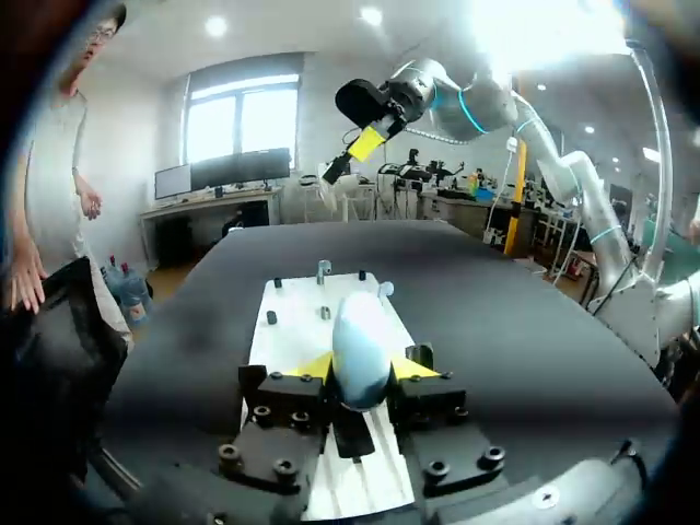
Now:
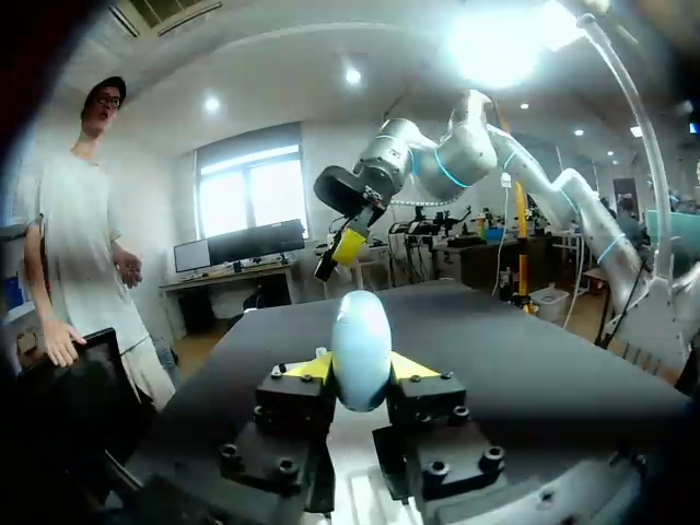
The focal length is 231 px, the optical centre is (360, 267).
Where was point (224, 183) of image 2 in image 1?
[215, 107]
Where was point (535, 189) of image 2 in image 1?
[544, 159]
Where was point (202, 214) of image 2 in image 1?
[188, 140]
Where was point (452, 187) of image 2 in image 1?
[469, 129]
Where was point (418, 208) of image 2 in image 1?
[412, 152]
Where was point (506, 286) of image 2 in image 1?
[490, 245]
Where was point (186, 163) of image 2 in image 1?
[177, 87]
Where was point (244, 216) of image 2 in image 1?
[231, 142]
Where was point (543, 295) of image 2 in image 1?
[522, 265]
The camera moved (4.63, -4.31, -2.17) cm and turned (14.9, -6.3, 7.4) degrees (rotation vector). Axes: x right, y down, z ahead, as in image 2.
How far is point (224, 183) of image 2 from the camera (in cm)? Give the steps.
Match in image 1: (215, 107)
Lens distortion: too large to triangulate
Depth: about 252.9 cm
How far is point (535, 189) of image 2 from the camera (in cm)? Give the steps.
Match in image 1: (544, 159)
Lens distortion: too large to triangulate
Depth: about 49.6 cm
